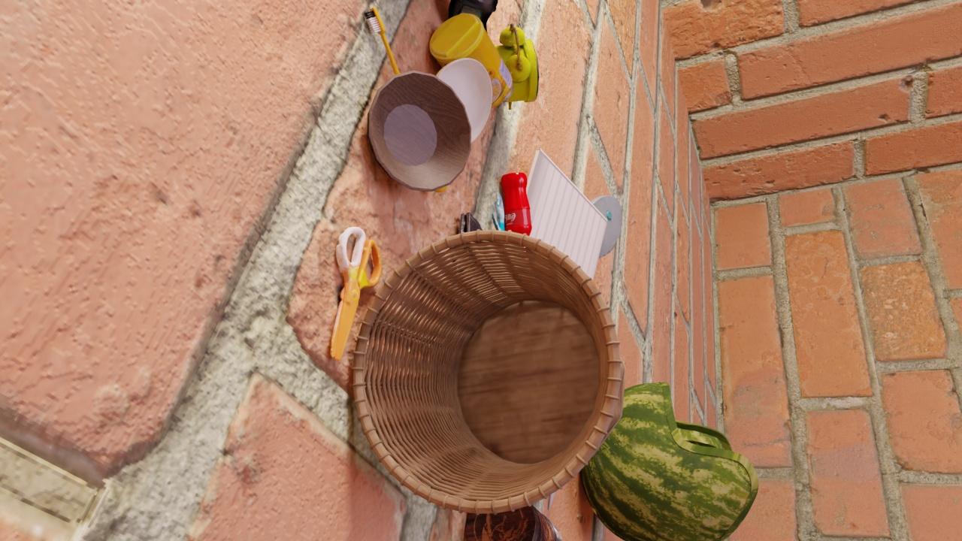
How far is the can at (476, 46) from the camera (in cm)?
82.6
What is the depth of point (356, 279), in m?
0.59
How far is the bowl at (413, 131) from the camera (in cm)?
68.4
